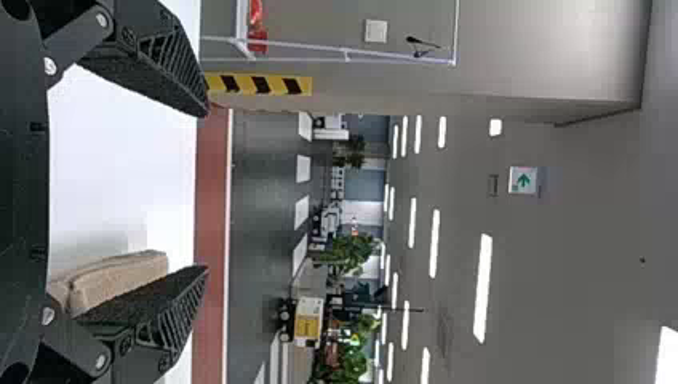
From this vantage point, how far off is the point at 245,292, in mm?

3778 mm

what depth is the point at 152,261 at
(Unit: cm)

39 cm

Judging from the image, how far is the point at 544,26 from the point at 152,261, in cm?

233 cm

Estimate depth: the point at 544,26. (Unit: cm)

196 cm

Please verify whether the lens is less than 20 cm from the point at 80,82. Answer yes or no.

no

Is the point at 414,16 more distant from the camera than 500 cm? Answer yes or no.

no

